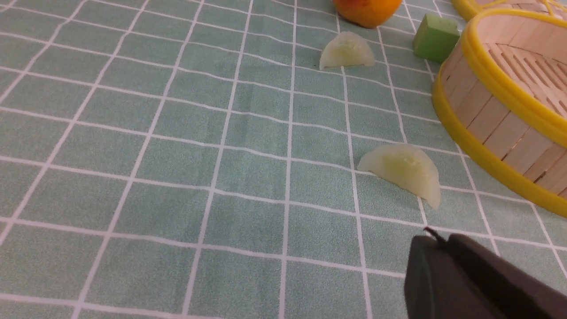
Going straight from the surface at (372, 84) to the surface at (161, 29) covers 195 mm.
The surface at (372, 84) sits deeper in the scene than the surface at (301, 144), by 80 mm.
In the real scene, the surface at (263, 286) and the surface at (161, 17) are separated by 267 mm, point to point.
